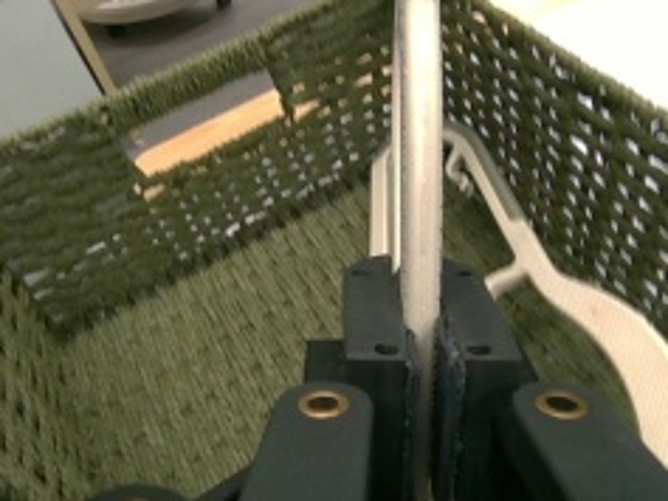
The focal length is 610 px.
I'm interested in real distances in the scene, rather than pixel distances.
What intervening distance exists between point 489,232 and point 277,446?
292mm

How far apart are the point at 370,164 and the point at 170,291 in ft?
0.47

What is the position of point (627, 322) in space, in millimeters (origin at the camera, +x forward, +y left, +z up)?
(208, -101, -25)

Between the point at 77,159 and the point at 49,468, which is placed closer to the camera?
the point at 49,468

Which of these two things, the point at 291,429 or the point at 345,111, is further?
the point at 345,111

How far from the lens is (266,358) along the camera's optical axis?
31.1 cm

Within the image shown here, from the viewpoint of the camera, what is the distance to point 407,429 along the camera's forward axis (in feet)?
0.27

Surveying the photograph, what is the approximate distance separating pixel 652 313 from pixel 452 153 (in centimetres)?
13.2

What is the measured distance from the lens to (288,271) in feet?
1.13

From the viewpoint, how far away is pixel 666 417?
182 millimetres

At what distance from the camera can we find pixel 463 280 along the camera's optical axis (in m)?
0.10

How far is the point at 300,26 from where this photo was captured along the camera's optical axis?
306 millimetres

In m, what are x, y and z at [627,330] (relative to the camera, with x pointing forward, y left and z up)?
(0.206, -0.101, -0.028)

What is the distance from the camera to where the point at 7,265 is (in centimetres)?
30.2

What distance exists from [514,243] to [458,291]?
7.32 inches

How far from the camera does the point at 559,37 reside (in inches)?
17.89

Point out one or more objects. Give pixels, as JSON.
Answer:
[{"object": "pale hanger", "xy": [418, 105]}]

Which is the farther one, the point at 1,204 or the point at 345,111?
the point at 345,111
